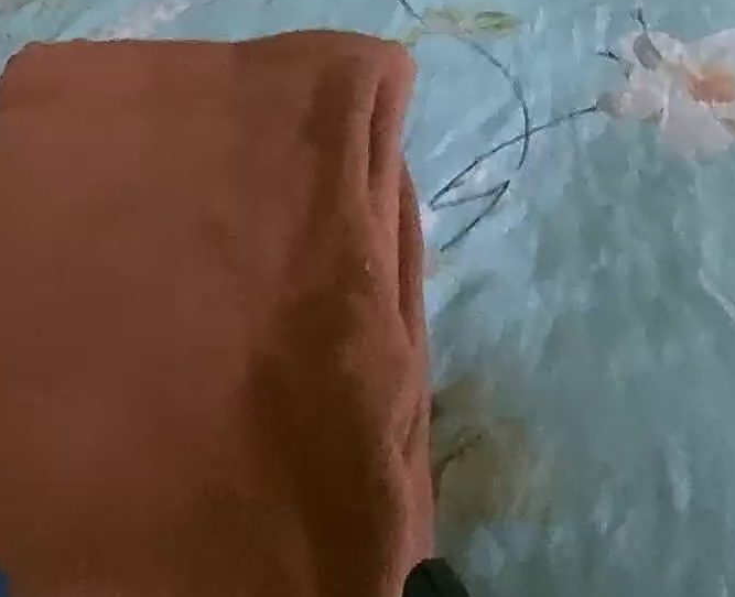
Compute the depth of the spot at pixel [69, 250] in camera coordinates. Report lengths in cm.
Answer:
23.8 cm
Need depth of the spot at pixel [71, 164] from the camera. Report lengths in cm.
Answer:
28.0 cm
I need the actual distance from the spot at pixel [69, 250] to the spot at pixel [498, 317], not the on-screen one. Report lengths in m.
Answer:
0.157 m
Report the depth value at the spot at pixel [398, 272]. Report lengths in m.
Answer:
0.211 m
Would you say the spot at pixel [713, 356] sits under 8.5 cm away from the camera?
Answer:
no
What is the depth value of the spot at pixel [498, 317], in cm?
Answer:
23.1 cm
